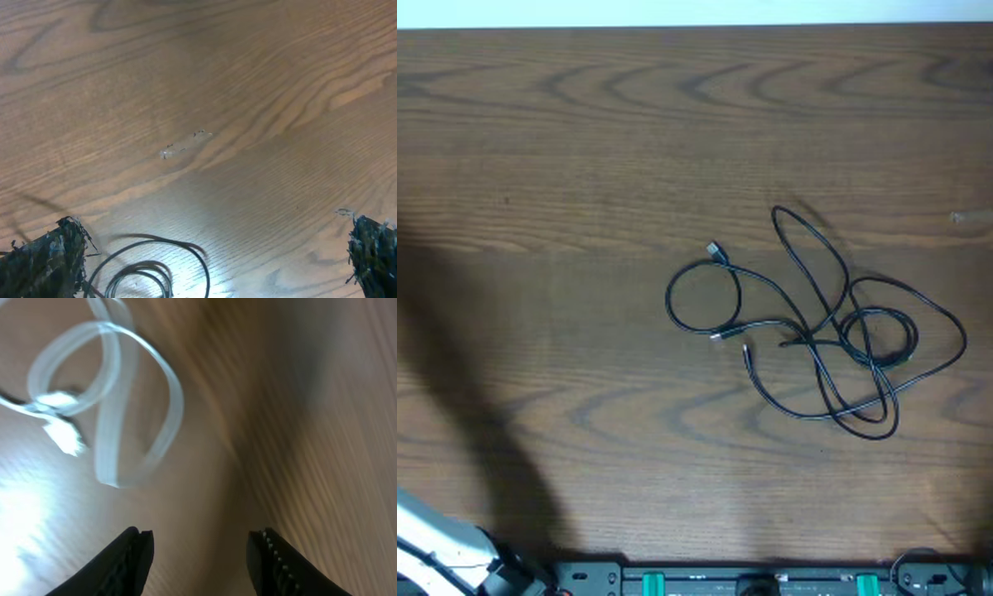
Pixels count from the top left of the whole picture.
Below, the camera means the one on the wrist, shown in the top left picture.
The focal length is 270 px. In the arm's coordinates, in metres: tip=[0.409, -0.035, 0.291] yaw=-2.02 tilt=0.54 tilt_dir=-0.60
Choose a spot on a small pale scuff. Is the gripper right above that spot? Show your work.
Small pale scuff: pixel (184, 144)
Spot straight below the gripper: (194, 193)
Error right in the image ≈ -0.015 m
Error up in the image ≈ 0.072 m
Image right, in the arm's axes = (cos(yaw), sin(yaw)) = (cos(-2.02), sin(-2.02)) = (-0.434, -0.901)
Image up, in the arm's axes = (-sin(yaw), cos(yaw)) = (0.901, -0.434)
Move = error right · image right + error up · image up = -0.015 · (-0.434, -0.901) + 0.072 · (0.901, -0.434) = (0.071, -0.018) m
Goal = tip + move = (0.409, -0.035) + (0.071, -0.018) = (0.480, -0.053) m
Length of the move = √(0.071² + (-0.018)²) = 0.073 m
Lined up (within 0.02 m)? 0.073 ≥ 0.02, so no
